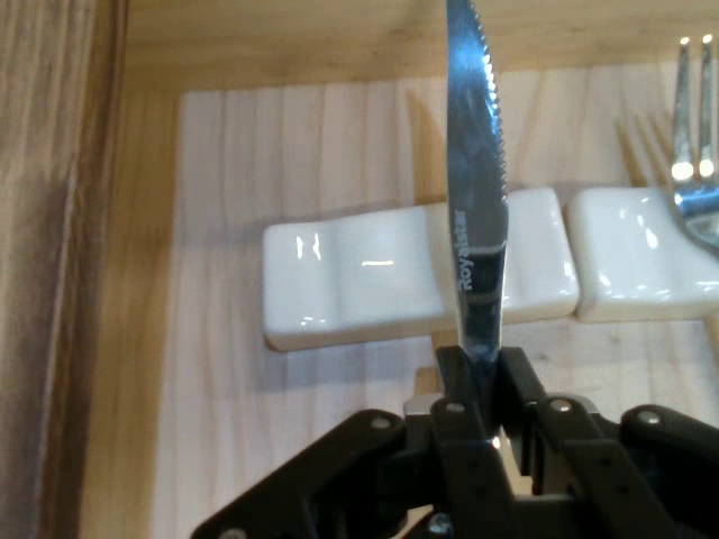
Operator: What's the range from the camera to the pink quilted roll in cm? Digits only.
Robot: Not found
